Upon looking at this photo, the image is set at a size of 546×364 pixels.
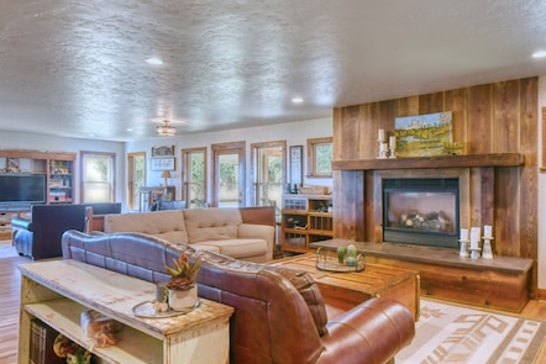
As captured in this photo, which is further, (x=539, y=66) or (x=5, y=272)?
(x=5, y=272)

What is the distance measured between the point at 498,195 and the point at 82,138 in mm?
9642

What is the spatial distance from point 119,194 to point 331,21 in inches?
381

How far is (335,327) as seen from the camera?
5.43 feet

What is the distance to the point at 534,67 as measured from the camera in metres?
3.72

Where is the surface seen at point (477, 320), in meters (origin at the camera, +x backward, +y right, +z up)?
(-3.43, 1.91, -1.29)

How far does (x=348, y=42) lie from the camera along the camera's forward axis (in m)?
3.16

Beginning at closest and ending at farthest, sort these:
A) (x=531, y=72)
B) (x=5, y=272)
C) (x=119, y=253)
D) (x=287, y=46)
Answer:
(x=119, y=253) < (x=287, y=46) < (x=531, y=72) < (x=5, y=272)

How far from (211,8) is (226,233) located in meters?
3.66

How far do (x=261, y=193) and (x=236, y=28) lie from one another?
5.23m

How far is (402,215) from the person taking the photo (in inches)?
201

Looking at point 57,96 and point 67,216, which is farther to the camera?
point 67,216

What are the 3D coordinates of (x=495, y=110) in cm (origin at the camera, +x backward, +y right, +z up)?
(-430, 259, 83)

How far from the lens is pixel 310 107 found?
590 centimetres

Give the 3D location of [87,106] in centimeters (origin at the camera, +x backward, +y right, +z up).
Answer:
(-599, -285, 116)

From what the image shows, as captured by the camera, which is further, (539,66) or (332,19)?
(539,66)

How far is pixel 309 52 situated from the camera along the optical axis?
134 inches

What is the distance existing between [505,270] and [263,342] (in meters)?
3.22

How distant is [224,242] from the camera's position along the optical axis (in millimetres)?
5174

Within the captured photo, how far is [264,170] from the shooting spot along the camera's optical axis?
26.1 feet

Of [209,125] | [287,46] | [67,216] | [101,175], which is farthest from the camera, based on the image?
[101,175]

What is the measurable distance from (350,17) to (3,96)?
4.98 metres

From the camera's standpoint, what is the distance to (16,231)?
275 inches
